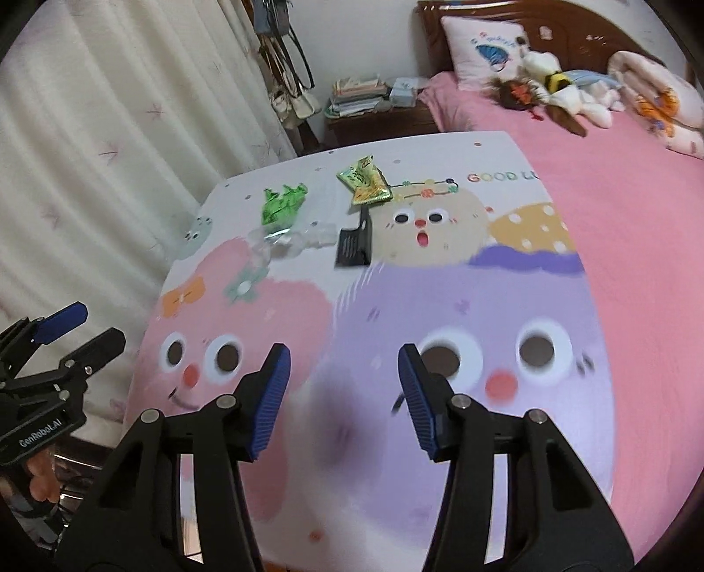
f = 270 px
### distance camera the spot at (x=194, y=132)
Depth: 0.569 m.

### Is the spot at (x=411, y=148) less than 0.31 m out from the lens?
Nope.

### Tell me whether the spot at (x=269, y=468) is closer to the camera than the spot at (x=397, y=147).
Yep.

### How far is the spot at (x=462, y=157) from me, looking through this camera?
0.388 m from the camera.

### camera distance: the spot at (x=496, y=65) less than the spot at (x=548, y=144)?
Nope.

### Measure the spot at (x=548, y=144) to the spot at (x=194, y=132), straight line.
Looks like 0.984 m.

